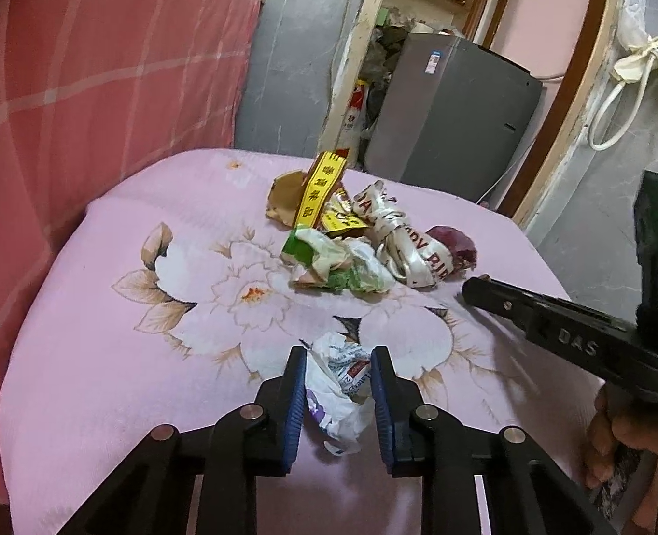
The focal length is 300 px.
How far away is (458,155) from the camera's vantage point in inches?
42.58

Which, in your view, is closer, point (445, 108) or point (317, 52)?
point (317, 52)

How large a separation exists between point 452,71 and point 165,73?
1.008 metres

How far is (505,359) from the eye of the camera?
14.8 cm

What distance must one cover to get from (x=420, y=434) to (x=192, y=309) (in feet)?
0.381

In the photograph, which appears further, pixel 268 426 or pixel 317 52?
pixel 317 52

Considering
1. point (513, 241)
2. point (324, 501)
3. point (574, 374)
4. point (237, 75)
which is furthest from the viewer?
point (237, 75)

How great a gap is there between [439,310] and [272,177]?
0.183m

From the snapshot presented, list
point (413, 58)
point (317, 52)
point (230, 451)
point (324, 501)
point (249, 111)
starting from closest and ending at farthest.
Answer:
point (230, 451)
point (324, 501)
point (317, 52)
point (249, 111)
point (413, 58)

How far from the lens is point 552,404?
0.132 m

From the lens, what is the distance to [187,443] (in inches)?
2.52

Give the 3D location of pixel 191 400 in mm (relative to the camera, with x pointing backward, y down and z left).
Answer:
(-102, 53, 56)

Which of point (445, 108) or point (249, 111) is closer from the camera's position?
point (249, 111)

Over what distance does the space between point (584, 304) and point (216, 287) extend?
39.92 inches

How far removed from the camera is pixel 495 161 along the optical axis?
1.098 metres

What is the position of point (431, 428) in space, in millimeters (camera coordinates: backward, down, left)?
(-67, 43, -27)

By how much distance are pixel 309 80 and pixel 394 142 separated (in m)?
0.738

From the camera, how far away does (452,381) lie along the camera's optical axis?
0.132 m

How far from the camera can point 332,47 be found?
52.6 centimetres

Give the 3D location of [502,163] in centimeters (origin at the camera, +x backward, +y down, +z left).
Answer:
(-110.1, -47.2, -76.9)

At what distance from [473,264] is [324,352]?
0.451 feet

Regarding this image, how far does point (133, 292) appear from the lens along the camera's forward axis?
129 mm

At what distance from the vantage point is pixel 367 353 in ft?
0.420
